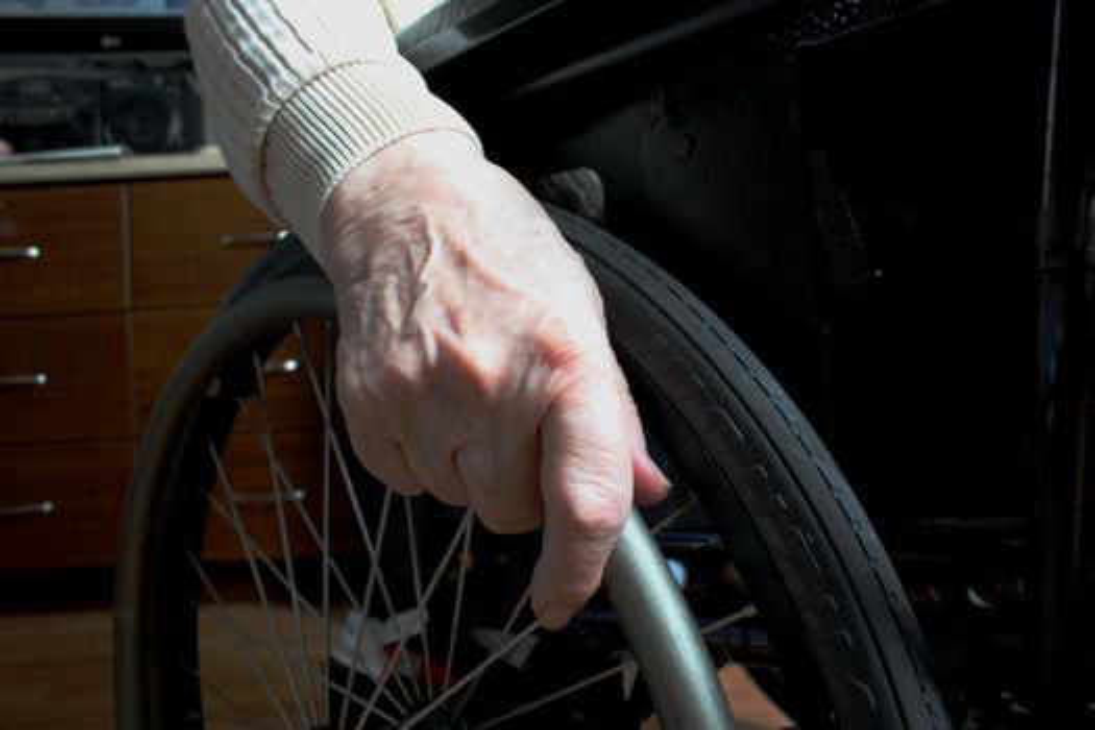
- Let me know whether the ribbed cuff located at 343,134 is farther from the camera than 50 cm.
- Yes.
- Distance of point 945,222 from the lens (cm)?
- 87.5 cm.
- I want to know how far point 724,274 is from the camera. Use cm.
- 93.4 cm.
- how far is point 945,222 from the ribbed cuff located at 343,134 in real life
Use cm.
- 29.6 cm.
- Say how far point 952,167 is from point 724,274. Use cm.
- 12.9 cm.
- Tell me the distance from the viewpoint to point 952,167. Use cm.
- 86.5 cm.
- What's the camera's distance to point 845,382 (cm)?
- 91.1 cm.
